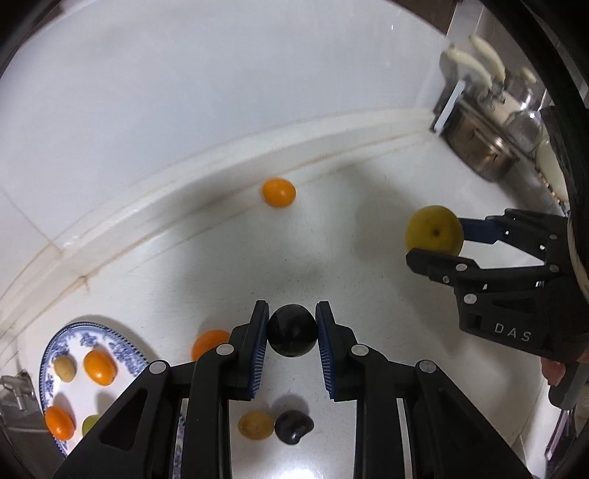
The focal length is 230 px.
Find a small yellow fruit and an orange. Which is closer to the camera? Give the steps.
Small yellow fruit: pixel (256, 425), depth ≈ 12.8 cm
Orange: pixel (278, 192), depth ≈ 22.9 cm
Comparison: 12.8 < 22.9
Answer: small yellow fruit
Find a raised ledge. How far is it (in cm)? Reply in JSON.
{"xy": [206, 172], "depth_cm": 20.8}
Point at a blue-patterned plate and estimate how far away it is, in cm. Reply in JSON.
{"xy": [122, 344], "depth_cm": 14.7}
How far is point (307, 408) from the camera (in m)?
0.154
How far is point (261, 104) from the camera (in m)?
0.190
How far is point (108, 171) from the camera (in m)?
0.140
